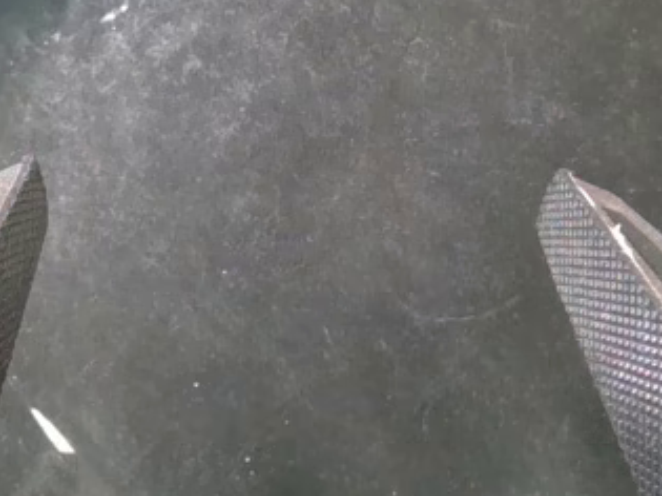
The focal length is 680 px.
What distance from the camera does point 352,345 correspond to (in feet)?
0.661

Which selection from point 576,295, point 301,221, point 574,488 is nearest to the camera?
point 576,295

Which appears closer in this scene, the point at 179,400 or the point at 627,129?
the point at 627,129

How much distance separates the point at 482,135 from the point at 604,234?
3.49 inches

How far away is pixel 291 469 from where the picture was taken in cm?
20.4

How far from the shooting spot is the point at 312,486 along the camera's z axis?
7.94 inches

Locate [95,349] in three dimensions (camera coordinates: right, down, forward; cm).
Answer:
(-7.9, 3.4, 22.3)

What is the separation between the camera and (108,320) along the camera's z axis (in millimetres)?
223

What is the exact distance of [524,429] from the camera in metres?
0.189

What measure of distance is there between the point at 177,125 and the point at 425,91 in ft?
0.263

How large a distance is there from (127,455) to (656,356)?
0.171 meters

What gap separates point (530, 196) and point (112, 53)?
0.476 ft

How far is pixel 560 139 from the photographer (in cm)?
19.0

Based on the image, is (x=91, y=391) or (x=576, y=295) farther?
(x=91, y=391)

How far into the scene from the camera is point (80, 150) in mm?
230

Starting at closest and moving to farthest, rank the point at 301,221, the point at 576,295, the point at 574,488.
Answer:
the point at 576,295 → the point at 574,488 → the point at 301,221

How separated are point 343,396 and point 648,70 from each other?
0.119 meters

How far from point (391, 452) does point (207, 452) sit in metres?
0.057

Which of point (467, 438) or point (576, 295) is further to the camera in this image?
point (467, 438)

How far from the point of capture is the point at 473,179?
196 mm

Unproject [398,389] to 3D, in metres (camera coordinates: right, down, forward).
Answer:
(0.018, 0.040, 0.197)

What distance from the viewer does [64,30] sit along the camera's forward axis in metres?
0.236

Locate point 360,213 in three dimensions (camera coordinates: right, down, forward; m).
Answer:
(0.008, -0.010, 0.203)
